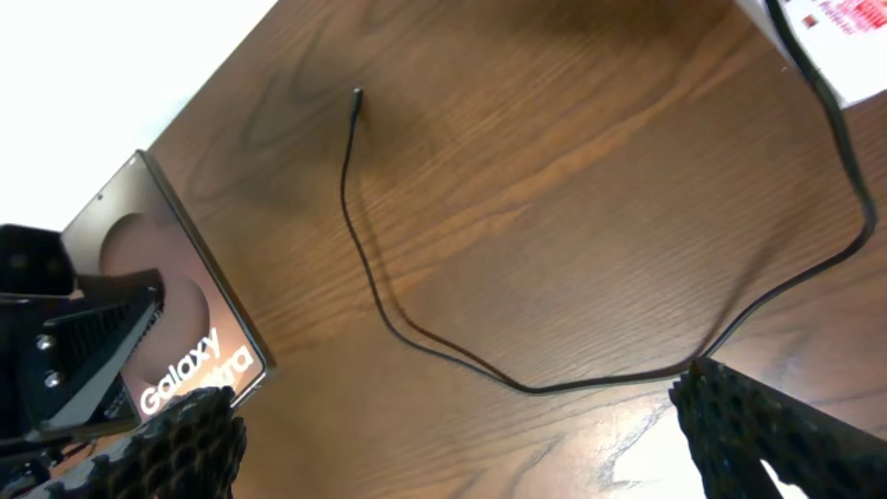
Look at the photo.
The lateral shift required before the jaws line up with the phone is 177 millimetres to the left.
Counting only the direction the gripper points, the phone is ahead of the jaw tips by 161 millimetres.
